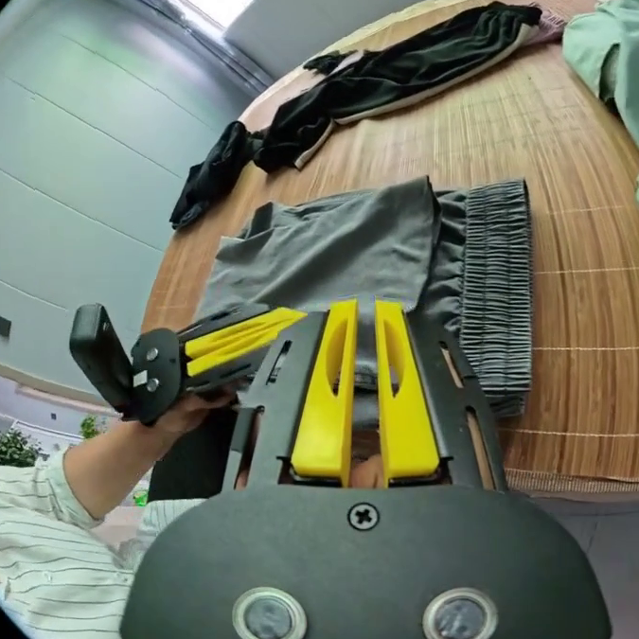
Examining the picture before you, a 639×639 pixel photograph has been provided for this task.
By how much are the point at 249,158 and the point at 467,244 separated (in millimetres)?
875

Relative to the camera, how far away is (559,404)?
0.464 feet

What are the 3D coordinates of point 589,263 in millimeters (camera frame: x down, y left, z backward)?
(-49, -231, -146)

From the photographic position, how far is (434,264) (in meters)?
0.219

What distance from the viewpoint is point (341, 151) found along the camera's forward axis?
0.459m

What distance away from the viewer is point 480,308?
182 mm

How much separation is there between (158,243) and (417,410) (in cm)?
206.7

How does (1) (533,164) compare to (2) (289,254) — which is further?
(2) (289,254)

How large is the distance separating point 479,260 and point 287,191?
0.465 m

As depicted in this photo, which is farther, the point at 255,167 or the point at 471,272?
the point at 255,167

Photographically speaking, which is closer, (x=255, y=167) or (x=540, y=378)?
(x=540, y=378)

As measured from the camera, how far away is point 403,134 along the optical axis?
361 mm

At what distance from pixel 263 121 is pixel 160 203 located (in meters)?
1.127

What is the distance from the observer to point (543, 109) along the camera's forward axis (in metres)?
0.198

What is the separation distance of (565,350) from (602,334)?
36 mm

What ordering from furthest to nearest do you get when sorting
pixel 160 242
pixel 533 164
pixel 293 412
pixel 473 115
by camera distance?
pixel 160 242 → pixel 473 115 → pixel 533 164 → pixel 293 412

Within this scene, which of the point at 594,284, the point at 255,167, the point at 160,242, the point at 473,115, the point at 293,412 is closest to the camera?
the point at 293,412

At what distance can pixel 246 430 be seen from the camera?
7.2 cm

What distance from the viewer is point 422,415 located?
0.068 meters

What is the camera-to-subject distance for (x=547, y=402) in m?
0.149

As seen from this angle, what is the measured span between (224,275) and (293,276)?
0.924 ft

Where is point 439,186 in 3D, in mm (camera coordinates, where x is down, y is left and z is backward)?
(-168, -146, -283)

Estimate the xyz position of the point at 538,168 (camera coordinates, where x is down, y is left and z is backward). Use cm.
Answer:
(-17.3, -23.7, -19.8)
